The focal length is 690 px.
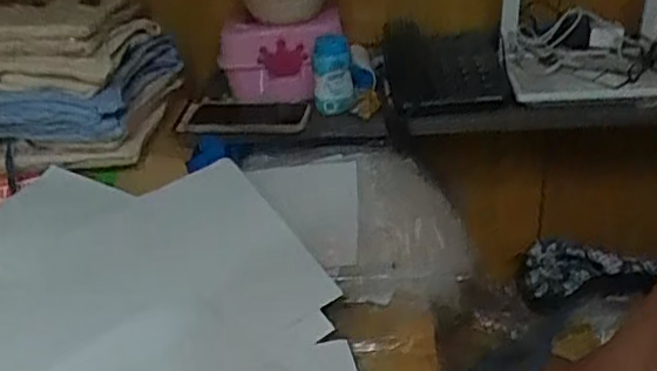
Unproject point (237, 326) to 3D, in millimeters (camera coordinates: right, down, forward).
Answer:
(-82, 128, 619)

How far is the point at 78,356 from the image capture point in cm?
58.7

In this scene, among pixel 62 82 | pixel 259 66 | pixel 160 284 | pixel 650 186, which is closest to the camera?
pixel 160 284

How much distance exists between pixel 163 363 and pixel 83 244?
0.535 feet

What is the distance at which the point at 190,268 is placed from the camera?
2.203 feet

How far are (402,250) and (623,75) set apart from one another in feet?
1.374

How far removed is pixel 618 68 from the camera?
3.036 feet

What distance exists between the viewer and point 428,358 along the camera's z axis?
604 mm

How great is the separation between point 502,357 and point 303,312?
1.324ft

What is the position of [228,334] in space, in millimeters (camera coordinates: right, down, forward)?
(-90, 133, 614)

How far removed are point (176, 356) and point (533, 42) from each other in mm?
674

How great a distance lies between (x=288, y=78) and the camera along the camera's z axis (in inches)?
38.35

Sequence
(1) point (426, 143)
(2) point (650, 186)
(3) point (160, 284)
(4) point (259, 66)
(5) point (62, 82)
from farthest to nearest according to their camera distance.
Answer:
(2) point (650, 186)
(4) point (259, 66)
(1) point (426, 143)
(5) point (62, 82)
(3) point (160, 284)

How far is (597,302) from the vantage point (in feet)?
3.499

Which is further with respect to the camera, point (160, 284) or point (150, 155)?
point (150, 155)

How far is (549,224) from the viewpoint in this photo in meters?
1.176

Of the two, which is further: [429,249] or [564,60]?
[564,60]

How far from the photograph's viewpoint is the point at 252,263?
692 millimetres

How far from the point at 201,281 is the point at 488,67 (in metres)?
0.508

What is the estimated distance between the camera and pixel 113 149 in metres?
0.817

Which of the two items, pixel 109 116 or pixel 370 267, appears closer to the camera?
pixel 370 267

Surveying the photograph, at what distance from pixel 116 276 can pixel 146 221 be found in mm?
80

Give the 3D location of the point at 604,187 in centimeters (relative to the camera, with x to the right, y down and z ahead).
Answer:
(47.0, 0.3, 116.7)
